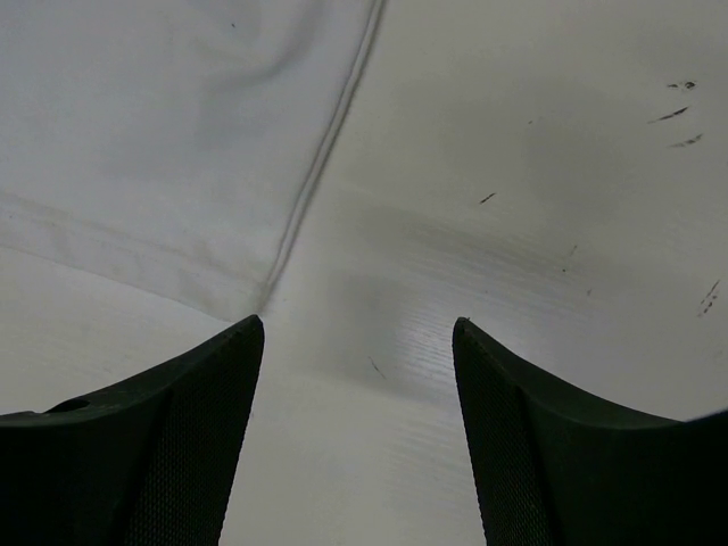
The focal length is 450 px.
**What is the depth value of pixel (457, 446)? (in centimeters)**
Depth: 23.8 cm.

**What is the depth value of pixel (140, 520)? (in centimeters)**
Depth: 7.3 cm.

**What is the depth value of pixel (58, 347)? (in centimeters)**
Depth: 22.1 cm.

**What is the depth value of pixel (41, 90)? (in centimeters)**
Depth: 17.9 cm.

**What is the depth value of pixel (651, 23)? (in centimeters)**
Depth: 16.8 cm.

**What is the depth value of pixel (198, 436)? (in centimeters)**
Depth: 9.5 cm.

